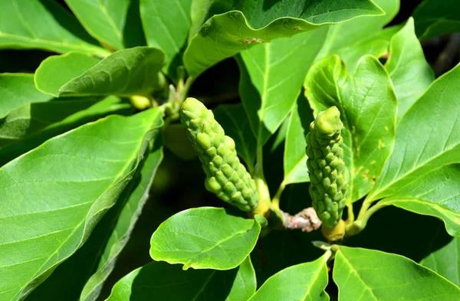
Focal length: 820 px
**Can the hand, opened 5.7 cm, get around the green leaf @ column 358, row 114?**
Yep

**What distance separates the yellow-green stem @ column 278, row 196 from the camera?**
40.0 cm

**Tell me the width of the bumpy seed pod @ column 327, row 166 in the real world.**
1.6 cm

